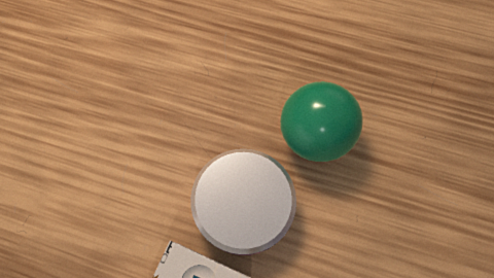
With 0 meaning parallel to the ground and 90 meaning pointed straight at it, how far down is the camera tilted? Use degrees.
73

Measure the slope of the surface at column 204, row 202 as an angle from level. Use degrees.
0

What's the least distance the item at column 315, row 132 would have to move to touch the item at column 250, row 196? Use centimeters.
1.6

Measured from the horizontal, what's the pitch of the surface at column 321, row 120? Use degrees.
21

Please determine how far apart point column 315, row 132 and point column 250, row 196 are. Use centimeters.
7.1

